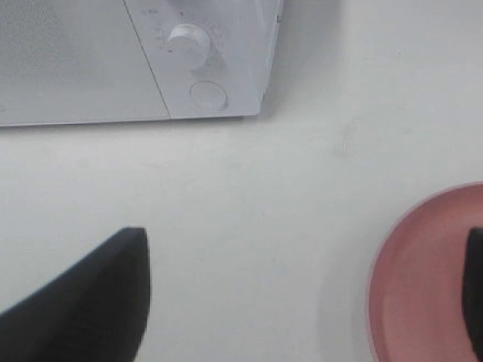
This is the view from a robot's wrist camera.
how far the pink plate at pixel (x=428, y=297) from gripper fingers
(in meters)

0.294

